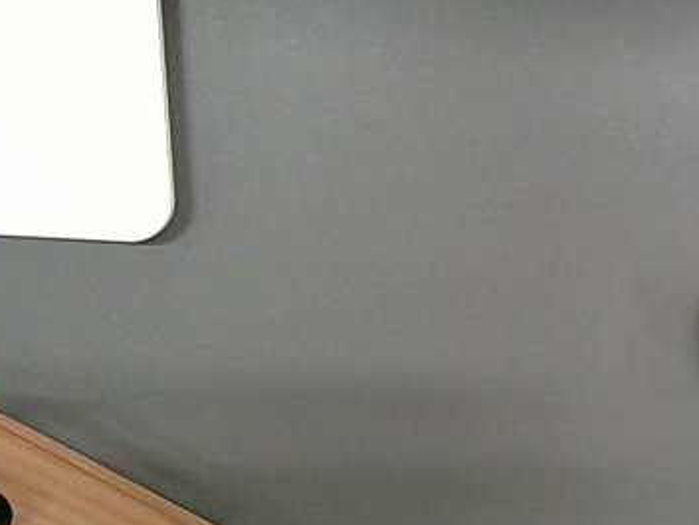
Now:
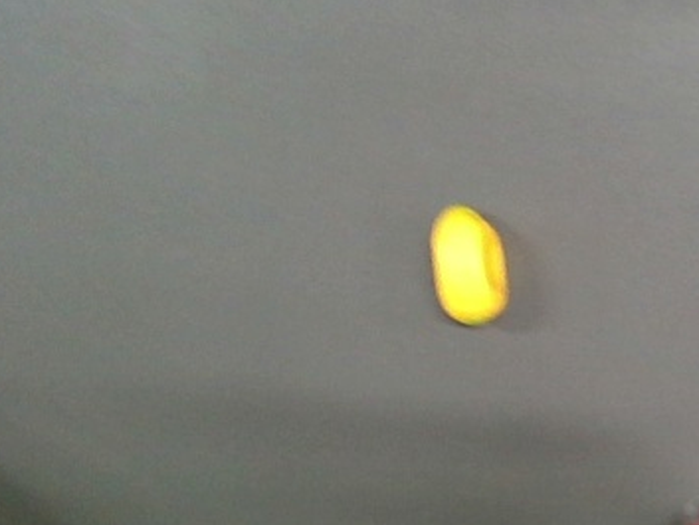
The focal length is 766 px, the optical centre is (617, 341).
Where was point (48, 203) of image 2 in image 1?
[319, 297]
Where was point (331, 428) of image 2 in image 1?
[599, 499]
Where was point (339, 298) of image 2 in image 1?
[608, 373]
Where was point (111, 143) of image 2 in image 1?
[381, 236]
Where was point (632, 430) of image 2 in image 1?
out of view
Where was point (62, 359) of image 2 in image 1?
[333, 447]
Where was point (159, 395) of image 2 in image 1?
[429, 476]
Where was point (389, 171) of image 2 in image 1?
[658, 247]
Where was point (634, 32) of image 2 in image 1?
out of view
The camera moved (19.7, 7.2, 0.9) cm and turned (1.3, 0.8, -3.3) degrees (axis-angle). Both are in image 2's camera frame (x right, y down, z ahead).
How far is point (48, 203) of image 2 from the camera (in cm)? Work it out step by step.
Same point in image 1: (319, 297)
Lens distortion: too large to triangulate
Depth ≈ 57.6 cm
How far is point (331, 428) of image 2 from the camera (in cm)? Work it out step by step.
Same point in image 1: (599, 499)
Lens distortion: small
With the camera's turn undone = (599, 499) rotated by (-1.3, -0.8, 3.3) degrees = (579, 516)
Disparity in x = 579 − 331 = 248 px
Pixels from centre = 579 − 617 = -38 px
Depth = (focal length × move right − pixels from centre × move ahead) ÷ disparity = (766 × 19.7 − (-38) × 0.9) ÷ 248 = (15090.2 − (-34.2)) ÷ 248 = 15124.4 ÷ 248 = 61.0 cm
